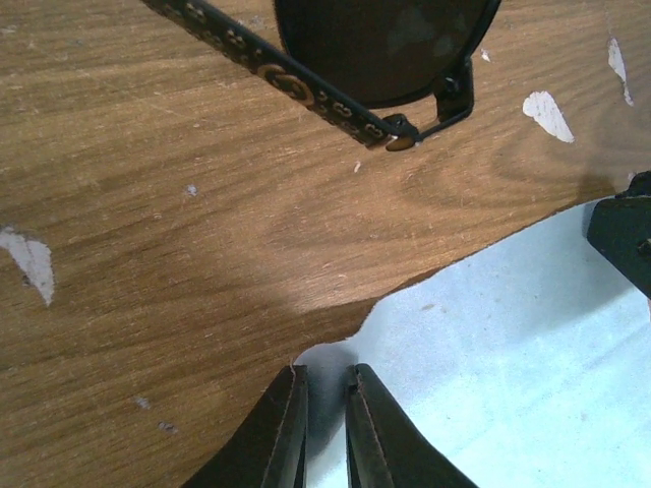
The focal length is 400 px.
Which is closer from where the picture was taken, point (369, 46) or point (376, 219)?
point (369, 46)

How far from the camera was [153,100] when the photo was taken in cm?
8.1

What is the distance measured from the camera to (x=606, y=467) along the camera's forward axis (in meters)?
0.142

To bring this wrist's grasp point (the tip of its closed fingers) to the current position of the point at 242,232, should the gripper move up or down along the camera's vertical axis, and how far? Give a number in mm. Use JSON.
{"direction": "up", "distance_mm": 38}

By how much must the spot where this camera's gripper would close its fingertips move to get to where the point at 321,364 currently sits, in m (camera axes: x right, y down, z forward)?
(-0.001, -0.006, 0.003)

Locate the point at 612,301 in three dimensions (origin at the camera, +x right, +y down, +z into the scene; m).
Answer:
(0.099, 0.018, 0.135)

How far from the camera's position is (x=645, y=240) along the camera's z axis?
0.358 feet

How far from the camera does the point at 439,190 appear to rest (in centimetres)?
10.7

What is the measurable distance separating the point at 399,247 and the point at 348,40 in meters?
0.052

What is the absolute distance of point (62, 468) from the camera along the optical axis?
8.1 centimetres

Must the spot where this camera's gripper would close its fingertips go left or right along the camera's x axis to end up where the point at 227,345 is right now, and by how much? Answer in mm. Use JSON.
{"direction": "left", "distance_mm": 23}

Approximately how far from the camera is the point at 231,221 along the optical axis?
0.088 meters

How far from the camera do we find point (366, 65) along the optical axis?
7.0 centimetres

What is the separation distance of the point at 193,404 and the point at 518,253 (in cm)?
9.8

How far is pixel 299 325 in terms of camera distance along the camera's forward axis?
96mm

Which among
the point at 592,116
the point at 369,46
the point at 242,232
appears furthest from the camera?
the point at 592,116

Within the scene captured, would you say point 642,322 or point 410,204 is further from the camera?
point 642,322

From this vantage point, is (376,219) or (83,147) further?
(376,219)

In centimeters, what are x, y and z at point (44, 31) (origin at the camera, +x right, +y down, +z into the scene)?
(-5.2, -4.0, 7.3)

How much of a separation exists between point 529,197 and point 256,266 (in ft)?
0.273

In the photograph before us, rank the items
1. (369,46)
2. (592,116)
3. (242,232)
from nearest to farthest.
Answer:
(369,46) → (242,232) → (592,116)

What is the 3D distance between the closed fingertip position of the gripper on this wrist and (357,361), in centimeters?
1.2

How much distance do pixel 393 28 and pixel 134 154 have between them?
55 millimetres

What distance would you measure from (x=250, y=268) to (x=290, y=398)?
0.100 feet

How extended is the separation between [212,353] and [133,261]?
2.6 centimetres

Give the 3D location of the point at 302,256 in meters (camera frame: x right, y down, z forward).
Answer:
(-0.005, 0.002, 0.095)

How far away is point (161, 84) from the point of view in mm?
81
